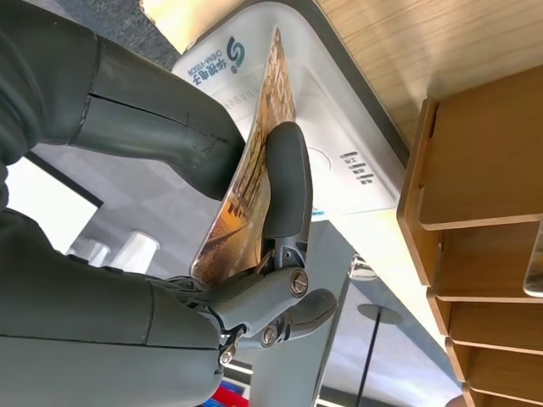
Question: Depth of the surface at (51, 180) minus depth of the surface at (297, 116) (cm)? Digits only.
Answer: 230.1

Question: If you measured from the camera, would the surface at (467, 217) or the surface at (319, 213) be closer?
Answer: surface at (467, 217)

Question: I need the actual distance from the surface at (319, 213) to the surface at (51, 180), not the on-screen one. (in cm) Digits only.
Answer: 273.8

Question: Is the surface at (378, 172) set back farther from the camera than the surface at (81, 197)? True or false?
Answer: false

Question: Looking at this photo, what's the depth of the surface at (208, 206) (cm)? Digits only.
Answer: 212.4

